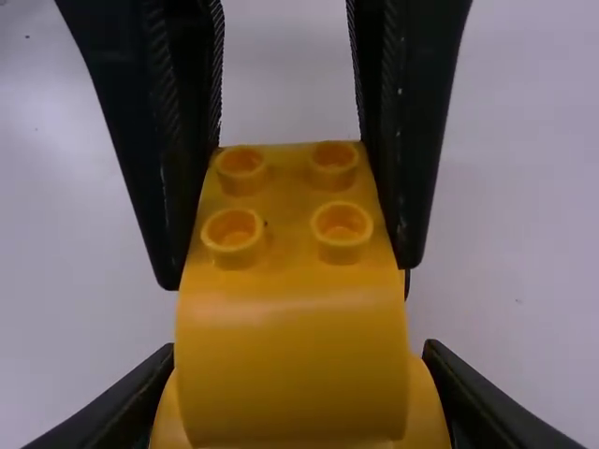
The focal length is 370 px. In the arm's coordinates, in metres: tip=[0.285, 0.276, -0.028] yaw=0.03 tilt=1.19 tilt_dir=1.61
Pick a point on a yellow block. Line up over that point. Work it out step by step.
Yellow block: at (292, 337)
Spot straight below the gripper: (303, 363)
Error right in the picture ~ 0.000 m
Error up in the picture ~ -0.012 m, after correcting for the viewing angle (in raw pixels, the point is above the landing spot)
Picture right, in the arm's axes = (cos(yaw), sin(yaw)) = (cos(0.03), sin(0.03)) = (1.000, 0.030)
Picture up, in the arm's axes = (-sin(yaw), cos(yaw)) = (-0.030, 1.000)
Move = error right * picture right + error up * picture up = 0.000 * (1.000, 0.030) + (-0.012) * (-0.030, 1.000) = (0.000, -0.012) m
New position = tip + move = (0.285, 0.276) + (0.000, -0.012) = (0.285, 0.264) m
Length of the move = sqrt(0.000**2 + (-0.012)**2) = 0.012 m
Lined up already (within 0.02 m)? 0.012 < 0.02, so yes
